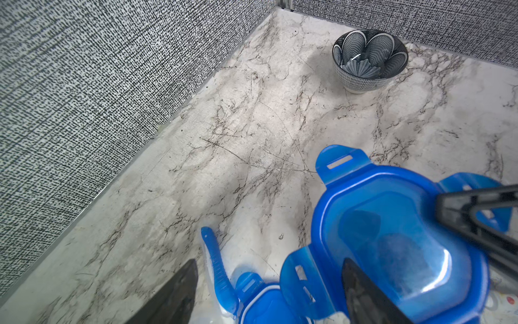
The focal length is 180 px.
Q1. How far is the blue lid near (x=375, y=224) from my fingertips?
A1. ~6.9 centimetres

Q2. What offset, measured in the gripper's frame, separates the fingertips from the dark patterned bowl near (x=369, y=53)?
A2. right by 18.8 centimetres, then up by 10.9 centimetres, then forward by 31.1 centimetres

